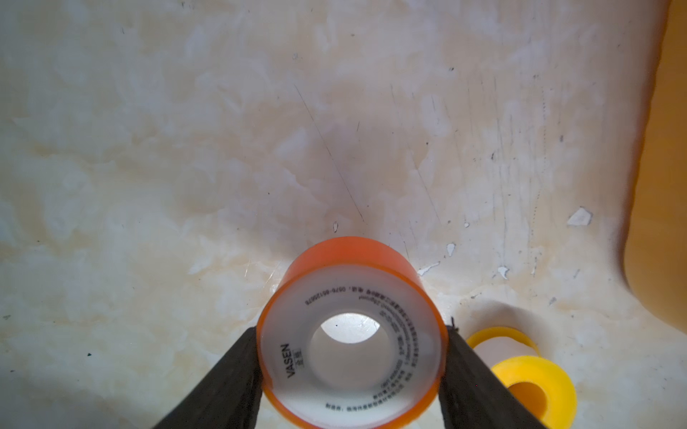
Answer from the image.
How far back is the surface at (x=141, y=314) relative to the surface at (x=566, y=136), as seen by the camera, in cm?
2 cm
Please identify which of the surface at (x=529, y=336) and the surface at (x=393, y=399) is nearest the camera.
The surface at (x=393, y=399)
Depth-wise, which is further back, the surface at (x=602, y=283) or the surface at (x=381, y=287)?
The surface at (x=602, y=283)
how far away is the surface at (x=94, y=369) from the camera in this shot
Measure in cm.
17 cm
